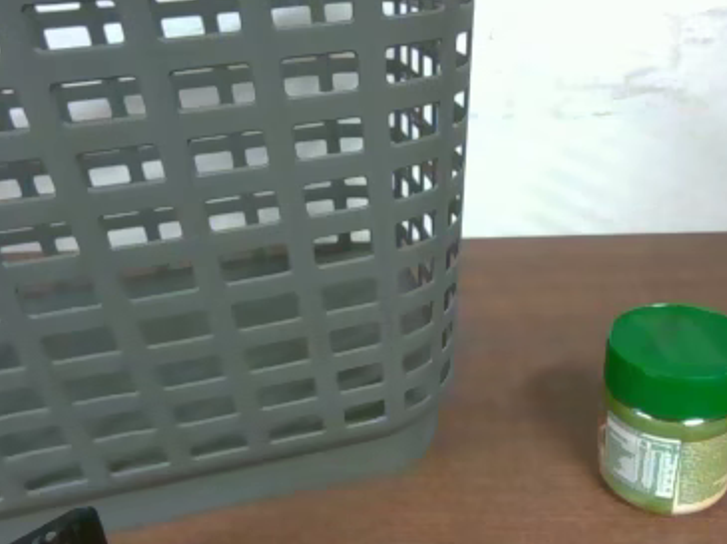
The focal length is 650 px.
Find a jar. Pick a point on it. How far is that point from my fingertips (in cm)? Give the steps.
Where the fingertips would meet: pixel (447, 542), depth ≈ 9.5 cm
Jar: pixel (678, 349), depth ≈ 29.4 cm
Forward = object depth − fingertip depth = 29.4 − 9.5 = 19.9 cm
Right of the fingertips ≈ 10.5 cm
Down from the fingertips ≈ -1.4 cm
Straight-line distance = √(forward² + right² + down²) = √(19.9² + 10.5² + (-1.4)²) = 22.5 cm
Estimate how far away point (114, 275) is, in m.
0.238
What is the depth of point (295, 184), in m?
0.239
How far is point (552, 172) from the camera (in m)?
0.595
